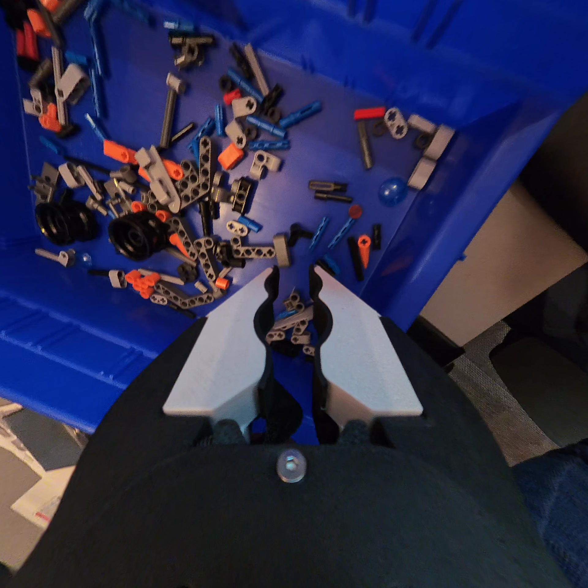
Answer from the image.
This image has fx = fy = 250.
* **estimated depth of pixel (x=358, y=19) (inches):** 3
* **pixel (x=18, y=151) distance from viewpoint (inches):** 7
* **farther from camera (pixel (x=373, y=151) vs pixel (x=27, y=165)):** pixel (x=27, y=165)
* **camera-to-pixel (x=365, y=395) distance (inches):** 3
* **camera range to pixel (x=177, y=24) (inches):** 5
